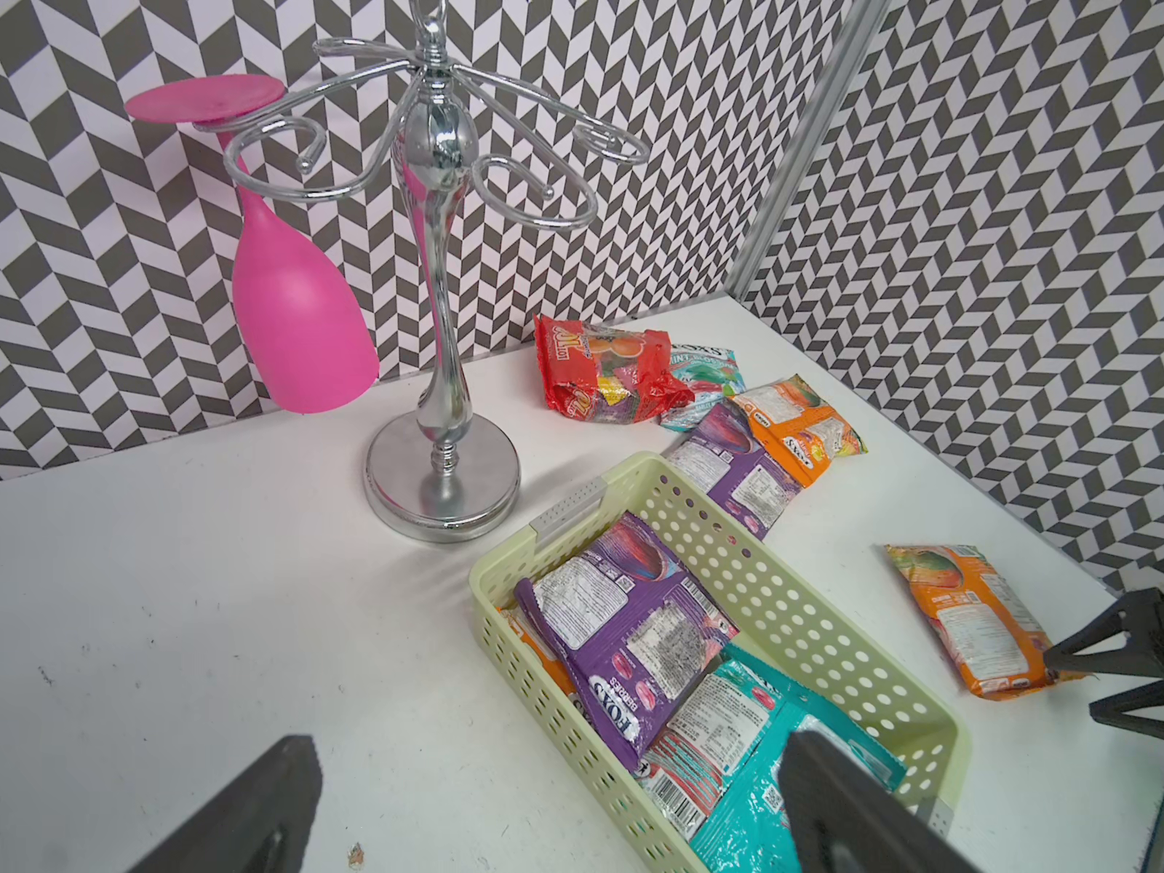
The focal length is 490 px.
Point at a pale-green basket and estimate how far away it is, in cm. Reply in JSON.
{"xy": [797, 631], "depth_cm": 38.1}
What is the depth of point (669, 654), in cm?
35.6
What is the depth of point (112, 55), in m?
0.292
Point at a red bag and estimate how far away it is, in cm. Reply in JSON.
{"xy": [608, 380], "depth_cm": 53.4}
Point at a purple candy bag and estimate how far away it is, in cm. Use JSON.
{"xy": [623, 610], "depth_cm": 36.9}
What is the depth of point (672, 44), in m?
0.498
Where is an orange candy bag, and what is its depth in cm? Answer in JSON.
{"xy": [991, 634], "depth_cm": 45.9}
